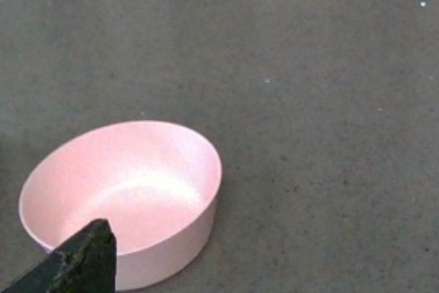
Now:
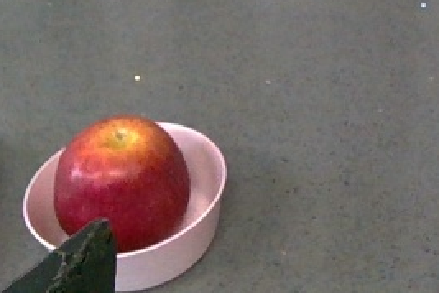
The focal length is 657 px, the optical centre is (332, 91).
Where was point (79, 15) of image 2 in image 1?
[79, 15]
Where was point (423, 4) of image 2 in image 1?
[423, 3]
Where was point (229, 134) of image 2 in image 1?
[228, 133]
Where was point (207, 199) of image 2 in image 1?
[203, 199]
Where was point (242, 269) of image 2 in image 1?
[241, 268]
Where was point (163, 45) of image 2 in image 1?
[162, 44]
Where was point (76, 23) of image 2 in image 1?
[75, 23]
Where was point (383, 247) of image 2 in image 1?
[383, 247]
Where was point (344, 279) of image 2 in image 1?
[343, 278]
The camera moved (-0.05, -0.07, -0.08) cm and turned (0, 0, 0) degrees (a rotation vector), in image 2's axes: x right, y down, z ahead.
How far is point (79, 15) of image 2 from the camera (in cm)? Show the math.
Match in image 1: (79, 15)
Lens distortion: small
With the camera's turn undone = (79, 15) rotated by (0, 0, 0) degrees = (79, 15)
Disparity in x = 79 − 79 = 0 px, too small to triangulate
Depth ≈ 68.9 cm
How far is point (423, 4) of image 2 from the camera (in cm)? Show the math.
Match in image 1: (423, 3)
Lens distortion: small
With the camera's turn undone = (423, 3) rotated by (0, 0, 0) degrees = (423, 3)
Disparity in y = 3 − 4 = -1 px, too small to triangulate
Depth ≈ 71.2 cm
